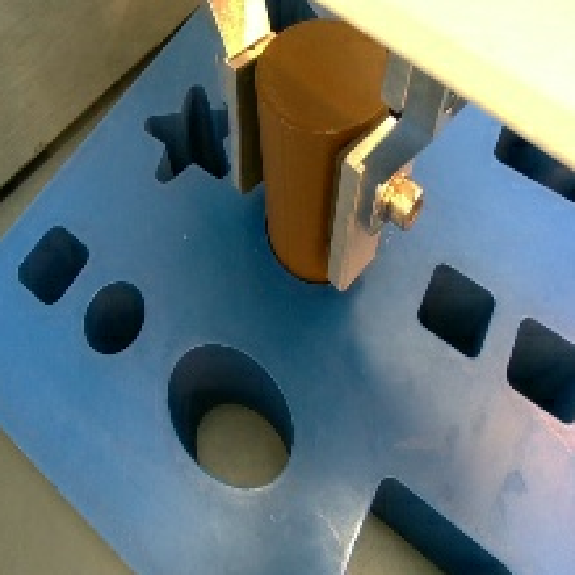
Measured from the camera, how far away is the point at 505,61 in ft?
0.208

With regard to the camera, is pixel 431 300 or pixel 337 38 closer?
pixel 337 38

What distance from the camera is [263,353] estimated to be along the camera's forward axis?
0.474 feet

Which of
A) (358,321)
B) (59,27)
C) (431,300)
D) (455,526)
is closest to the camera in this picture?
(455,526)

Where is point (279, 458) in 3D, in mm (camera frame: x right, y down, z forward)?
(-4, 56, 180)

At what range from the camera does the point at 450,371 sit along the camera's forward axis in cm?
14.2

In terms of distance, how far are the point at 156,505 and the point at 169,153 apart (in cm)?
12.8

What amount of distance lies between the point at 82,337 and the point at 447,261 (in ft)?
0.452

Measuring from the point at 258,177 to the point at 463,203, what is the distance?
0.274 ft

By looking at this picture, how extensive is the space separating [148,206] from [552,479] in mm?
162

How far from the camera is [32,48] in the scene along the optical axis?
9.49 inches

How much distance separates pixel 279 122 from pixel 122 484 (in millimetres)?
98

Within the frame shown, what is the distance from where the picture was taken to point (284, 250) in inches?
6.09

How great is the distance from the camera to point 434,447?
13.2 cm

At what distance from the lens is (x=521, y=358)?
6.42 inches

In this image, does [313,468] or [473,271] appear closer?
[313,468]

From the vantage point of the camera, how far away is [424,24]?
2.75 inches

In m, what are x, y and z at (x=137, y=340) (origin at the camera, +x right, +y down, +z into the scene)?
(-0.054, 0.014, 0.146)

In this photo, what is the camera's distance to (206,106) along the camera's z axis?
0.199 metres

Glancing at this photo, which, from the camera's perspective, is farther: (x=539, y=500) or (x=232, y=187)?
(x=232, y=187)

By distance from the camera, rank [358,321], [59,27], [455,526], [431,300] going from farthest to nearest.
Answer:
[59,27] → [431,300] → [358,321] → [455,526]

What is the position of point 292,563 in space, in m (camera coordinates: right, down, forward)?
(0.002, 0.061, 0.119)

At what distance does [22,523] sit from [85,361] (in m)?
0.073
